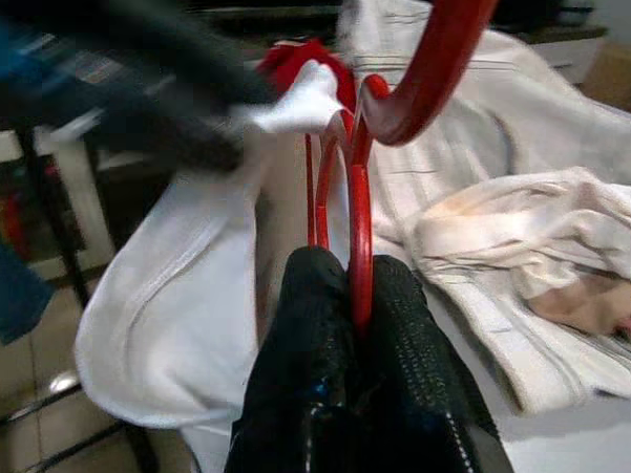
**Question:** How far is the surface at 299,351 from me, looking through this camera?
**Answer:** 2.4 inches.

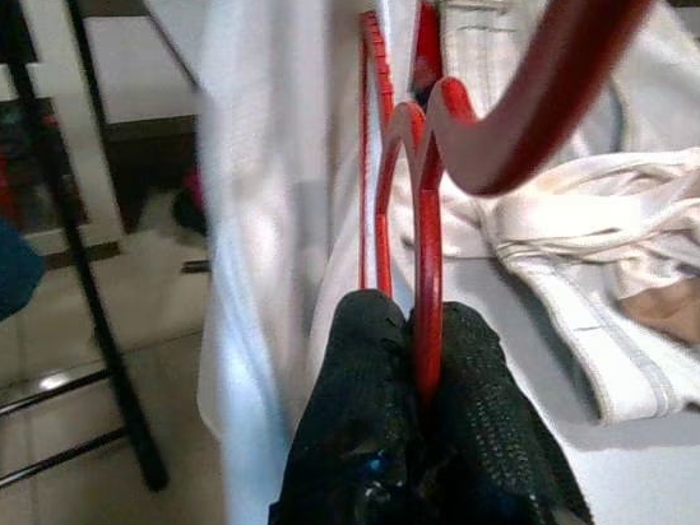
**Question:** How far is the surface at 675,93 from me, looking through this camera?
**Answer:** 14.6 inches.

